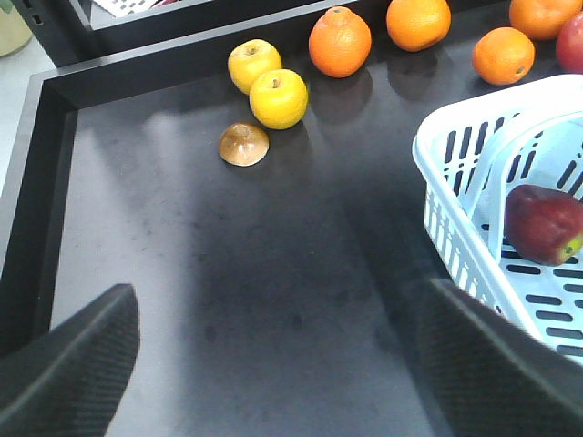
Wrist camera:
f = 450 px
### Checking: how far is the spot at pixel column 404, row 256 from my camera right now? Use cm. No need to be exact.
50

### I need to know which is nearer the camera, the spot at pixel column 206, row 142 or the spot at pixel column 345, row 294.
spot at pixel column 345, row 294

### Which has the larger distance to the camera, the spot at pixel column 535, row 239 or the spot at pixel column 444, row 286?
spot at pixel column 535, row 239

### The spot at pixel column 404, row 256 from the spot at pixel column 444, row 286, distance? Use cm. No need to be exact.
40

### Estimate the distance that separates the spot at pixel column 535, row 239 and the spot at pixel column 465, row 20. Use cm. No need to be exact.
44

